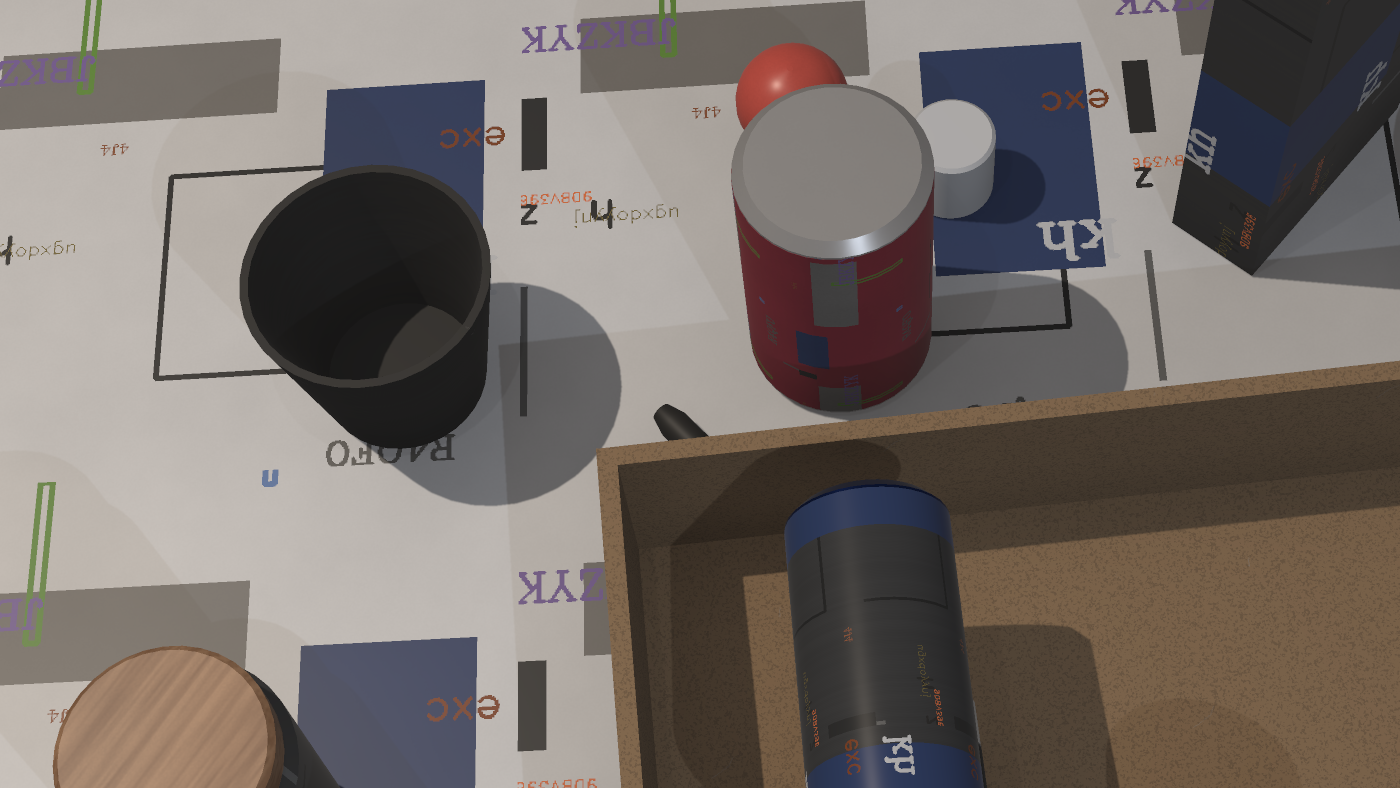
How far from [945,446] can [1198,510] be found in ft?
0.349

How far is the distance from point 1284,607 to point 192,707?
37.0cm

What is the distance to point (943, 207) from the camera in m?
0.928

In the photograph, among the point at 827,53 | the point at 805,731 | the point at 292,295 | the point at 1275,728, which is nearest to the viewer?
the point at 805,731

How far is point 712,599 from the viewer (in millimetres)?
872

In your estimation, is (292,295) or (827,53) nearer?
(292,295)

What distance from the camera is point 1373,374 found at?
31.99 inches

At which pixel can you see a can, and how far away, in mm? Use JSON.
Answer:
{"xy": [836, 245], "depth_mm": 796}

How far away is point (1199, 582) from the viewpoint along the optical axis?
2.827 ft

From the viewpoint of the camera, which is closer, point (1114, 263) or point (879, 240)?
point (879, 240)

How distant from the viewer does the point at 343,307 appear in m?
0.920

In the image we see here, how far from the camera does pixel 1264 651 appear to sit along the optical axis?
84.9cm

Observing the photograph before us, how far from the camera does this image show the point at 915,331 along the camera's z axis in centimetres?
87.1

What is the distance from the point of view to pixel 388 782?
85.5 cm

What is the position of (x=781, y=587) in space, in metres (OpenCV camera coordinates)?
(0.028, 0.068, 0.872)

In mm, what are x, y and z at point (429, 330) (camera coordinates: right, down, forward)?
(-100, -24, 927)

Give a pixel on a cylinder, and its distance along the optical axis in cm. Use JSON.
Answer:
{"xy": [959, 155], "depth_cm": 90.7}

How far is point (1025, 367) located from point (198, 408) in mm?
304

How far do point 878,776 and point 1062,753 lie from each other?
0.133 meters
